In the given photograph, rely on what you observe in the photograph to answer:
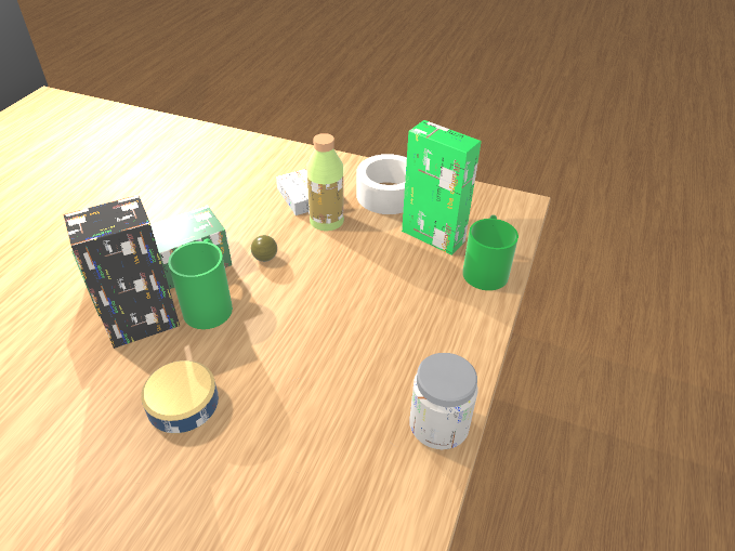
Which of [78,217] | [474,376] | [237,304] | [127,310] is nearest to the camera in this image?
[474,376]

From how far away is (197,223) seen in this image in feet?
2.87

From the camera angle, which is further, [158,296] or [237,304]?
[237,304]

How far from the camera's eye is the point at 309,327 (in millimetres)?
826

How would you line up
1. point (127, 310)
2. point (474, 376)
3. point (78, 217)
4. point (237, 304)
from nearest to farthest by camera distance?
point (474, 376), point (78, 217), point (127, 310), point (237, 304)

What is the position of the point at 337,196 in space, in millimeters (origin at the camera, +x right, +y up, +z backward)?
(-46, 121, -936)

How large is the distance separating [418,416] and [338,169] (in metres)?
0.40

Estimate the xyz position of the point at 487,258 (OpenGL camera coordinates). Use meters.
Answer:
(0.163, 0.024, -0.842)

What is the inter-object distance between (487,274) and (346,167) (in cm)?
37.3

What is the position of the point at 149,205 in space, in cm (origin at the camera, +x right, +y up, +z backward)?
(-36.5, 11.8, -101.7)

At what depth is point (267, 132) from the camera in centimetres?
269.1

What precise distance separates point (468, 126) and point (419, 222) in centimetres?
193.7

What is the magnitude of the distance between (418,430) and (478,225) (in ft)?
1.06

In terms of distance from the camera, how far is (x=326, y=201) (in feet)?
3.07

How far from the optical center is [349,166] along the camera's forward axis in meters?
1.11

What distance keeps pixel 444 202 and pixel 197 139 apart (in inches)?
21.50

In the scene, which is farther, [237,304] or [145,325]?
[237,304]

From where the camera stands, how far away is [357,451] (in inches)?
27.29

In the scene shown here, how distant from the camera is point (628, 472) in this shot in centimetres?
154.3

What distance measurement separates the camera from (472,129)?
272.8cm

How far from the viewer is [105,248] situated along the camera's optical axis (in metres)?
0.69

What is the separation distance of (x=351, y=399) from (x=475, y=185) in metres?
0.49
